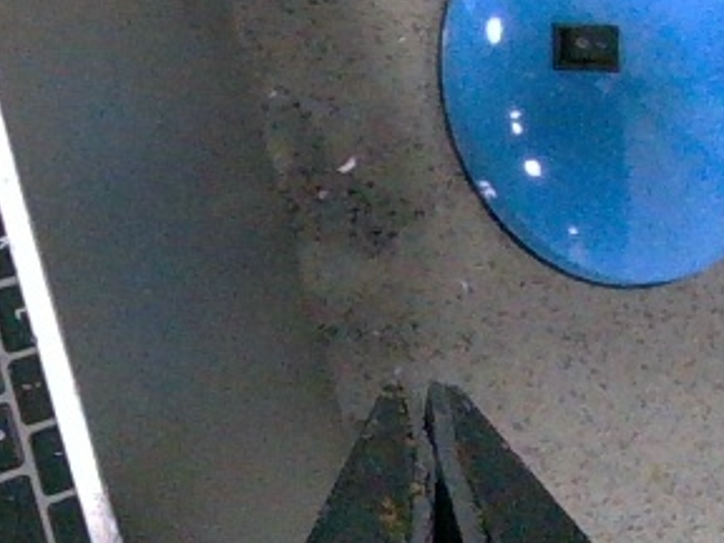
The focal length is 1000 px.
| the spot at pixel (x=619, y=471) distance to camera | 13.4 in |
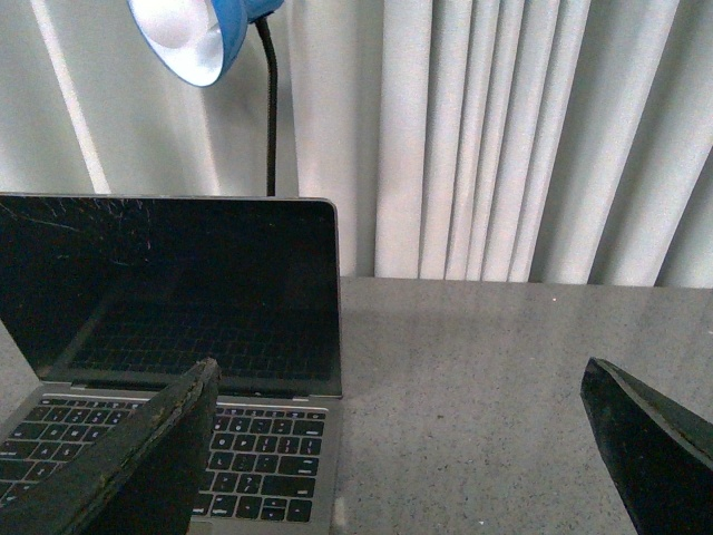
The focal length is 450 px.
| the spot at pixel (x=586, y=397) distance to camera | 4.0 in |
